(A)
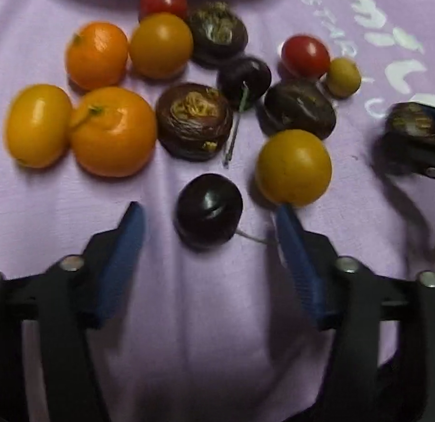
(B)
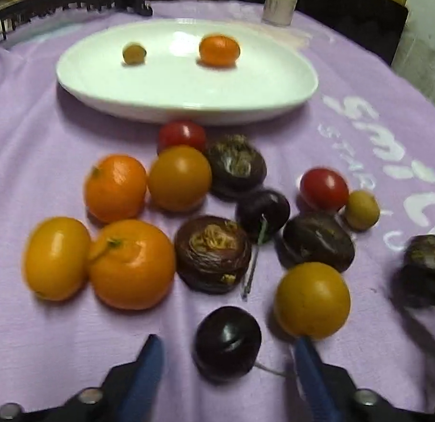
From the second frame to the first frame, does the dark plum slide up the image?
yes
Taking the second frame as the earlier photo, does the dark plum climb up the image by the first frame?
yes
